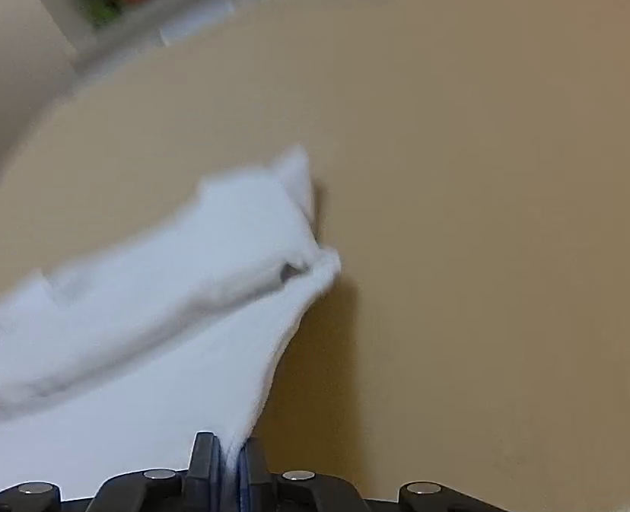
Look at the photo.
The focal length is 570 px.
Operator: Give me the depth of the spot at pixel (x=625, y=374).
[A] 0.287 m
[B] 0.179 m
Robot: [A] 0.287 m
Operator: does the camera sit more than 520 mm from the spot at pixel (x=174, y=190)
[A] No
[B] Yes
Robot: [B] Yes
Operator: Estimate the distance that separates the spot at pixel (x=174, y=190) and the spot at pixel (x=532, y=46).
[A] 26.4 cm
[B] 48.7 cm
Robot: [B] 48.7 cm
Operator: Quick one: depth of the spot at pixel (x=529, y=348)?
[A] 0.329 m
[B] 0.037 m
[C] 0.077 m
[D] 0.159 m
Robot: [A] 0.329 m
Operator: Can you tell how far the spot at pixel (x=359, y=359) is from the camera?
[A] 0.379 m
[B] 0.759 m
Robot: [A] 0.379 m
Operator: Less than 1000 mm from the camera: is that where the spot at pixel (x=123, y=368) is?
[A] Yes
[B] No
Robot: [A] Yes
